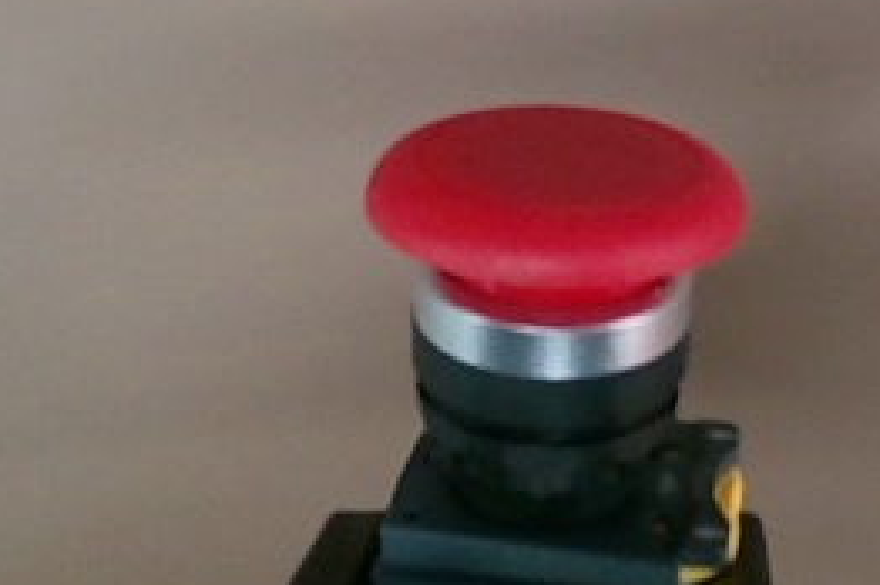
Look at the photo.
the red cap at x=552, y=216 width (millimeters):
39
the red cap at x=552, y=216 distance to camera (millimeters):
133
